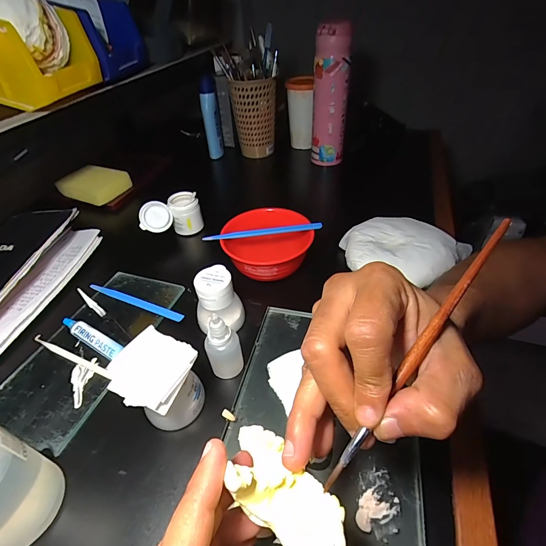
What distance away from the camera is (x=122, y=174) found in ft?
1.875

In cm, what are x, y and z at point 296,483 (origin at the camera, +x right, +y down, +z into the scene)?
(1.1, 10.1, 15.5)

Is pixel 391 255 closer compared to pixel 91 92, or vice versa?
pixel 391 255

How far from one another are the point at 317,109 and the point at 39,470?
0.607 metres

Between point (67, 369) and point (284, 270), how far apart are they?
9.46 inches

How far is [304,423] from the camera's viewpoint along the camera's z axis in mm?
162

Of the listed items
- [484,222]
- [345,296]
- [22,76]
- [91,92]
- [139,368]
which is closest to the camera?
[345,296]

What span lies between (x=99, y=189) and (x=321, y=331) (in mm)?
517

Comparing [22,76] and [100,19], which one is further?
[100,19]

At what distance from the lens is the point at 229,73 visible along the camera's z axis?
59.2 centimetres

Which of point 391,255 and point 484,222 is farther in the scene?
point 484,222

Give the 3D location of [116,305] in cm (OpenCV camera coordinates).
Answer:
(-18.2, 3.8, 37.5)

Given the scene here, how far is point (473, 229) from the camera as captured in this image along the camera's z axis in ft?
3.189

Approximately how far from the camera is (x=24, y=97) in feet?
1.172

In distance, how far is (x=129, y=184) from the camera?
57.8 cm

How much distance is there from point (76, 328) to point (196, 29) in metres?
0.633

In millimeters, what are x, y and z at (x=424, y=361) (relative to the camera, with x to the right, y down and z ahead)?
(78, 46, 167)

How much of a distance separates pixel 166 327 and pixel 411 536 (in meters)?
0.275

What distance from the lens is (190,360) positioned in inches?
9.63

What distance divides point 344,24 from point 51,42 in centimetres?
37.9

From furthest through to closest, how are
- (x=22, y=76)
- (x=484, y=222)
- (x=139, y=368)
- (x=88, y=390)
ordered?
(x=484, y=222)
(x=22, y=76)
(x=88, y=390)
(x=139, y=368)

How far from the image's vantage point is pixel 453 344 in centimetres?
17.0

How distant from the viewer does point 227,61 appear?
1.889ft
